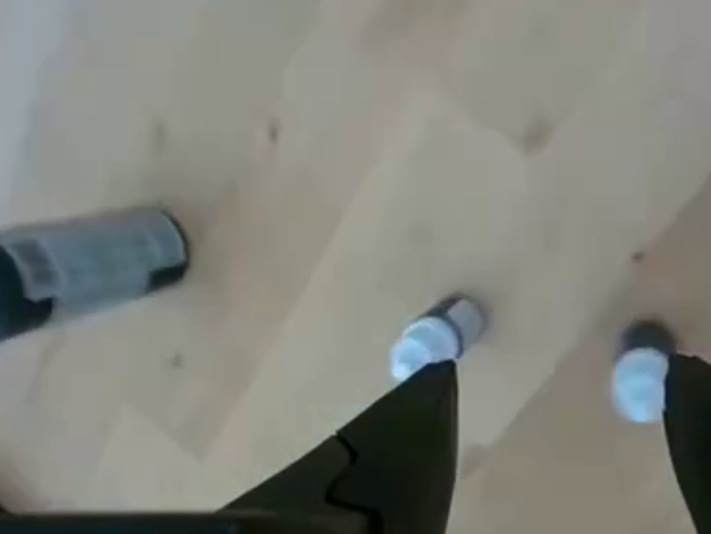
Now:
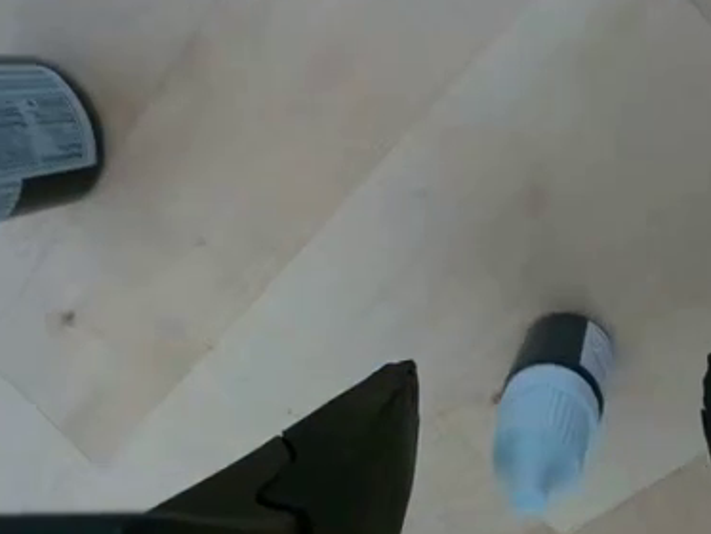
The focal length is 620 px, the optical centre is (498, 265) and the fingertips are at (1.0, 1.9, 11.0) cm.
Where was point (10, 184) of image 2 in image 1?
[143, 275]
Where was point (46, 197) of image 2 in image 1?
[161, 281]
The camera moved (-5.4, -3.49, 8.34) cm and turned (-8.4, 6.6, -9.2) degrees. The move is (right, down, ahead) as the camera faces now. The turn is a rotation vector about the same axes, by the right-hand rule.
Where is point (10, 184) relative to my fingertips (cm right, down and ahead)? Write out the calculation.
Same point in image 1: (143, 275)
Lens distortion: small
Without the rotation = (143, 275) rotated by (8.4, -6.6, 9.2) degrees = (45, 112)
Shift in y = 112 − 184 = -72 px
Pixels from centre = 112 − 265 = -153 px
Depth = (focal length × move down − pixels from centre × move ahead) / shift = (620 × (-3.49) − (-153) × 8.34) / (-72) = (-2163.8 − (-1276.02)) / (-72) = -887.78 / (-72) = 12.3 cm
Right of the camera ≈ -9.9 cm
Down from the camera ≈ -1.6 cm
From the fingertips = (right, down, depth) − fingertips = (-9.9, -1.6, 12.3) − (1.0, 1.9, 11.0) = (-10.9, -3.5, 1.3) cm
Between the fingers? no
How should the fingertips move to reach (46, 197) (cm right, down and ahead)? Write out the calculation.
Same point in image 1: (161, 281)
Lens distortion: small
Without the rotation = (161, 281) rotated by (8.4, -6.6, 9.2) degrees = (66, 122)
Shift in y = 122 − 197 = -75 px
Pixels from centre = 122 − 265 = -143 px
Depth = (focal length × move down − pixels from centre × move ahead) / shift = (620 × (-3.49) − (-143) × 8.34) / (-75) = (-2163.8 − (-1192.62)) / (-75) = -971.18 / (-75) = 12.9 cm
Right of the camera ≈ -9.6 cm
Down from the camera ≈ -1.4 cm
From the fingertips = (right, down, depth) − fingertips = (-9.6, -1.4, 12.9) − (1.0, 1.9, 11.0) = (-10.6, -3.3, 1.9) cm
Between the fingers? no
